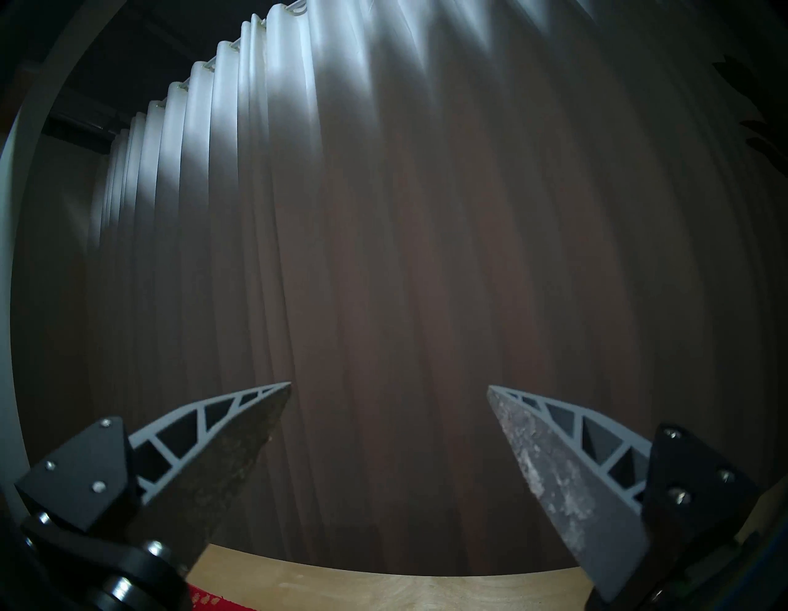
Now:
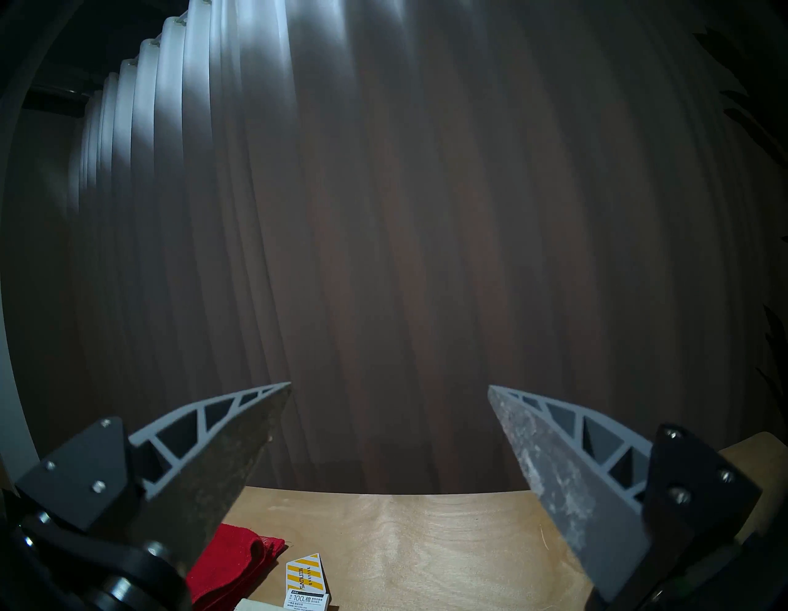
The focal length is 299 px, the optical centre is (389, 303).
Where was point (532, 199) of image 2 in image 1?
[565, 239]
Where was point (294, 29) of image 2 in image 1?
[320, 77]
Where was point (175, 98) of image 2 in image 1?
[202, 140]
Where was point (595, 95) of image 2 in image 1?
[622, 133]
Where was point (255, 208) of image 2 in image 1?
[277, 250]
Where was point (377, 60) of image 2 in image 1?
[403, 107]
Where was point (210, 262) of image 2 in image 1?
[227, 303]
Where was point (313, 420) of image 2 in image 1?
[326, 477]
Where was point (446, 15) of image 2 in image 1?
[470, 61]
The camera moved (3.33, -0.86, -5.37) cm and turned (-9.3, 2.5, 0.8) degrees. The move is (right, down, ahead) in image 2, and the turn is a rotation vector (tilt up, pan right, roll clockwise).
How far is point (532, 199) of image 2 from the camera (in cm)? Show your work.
Same point in image 1: (565, 239)
Lens distortion: too large to triangulate
Depth by eye ~ 77.3 cm
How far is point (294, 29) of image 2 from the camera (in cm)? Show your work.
Same point in image 1: (320, 77)
Lens distortion: too large to triangulate
Depth by eye ~ 96.2 cm
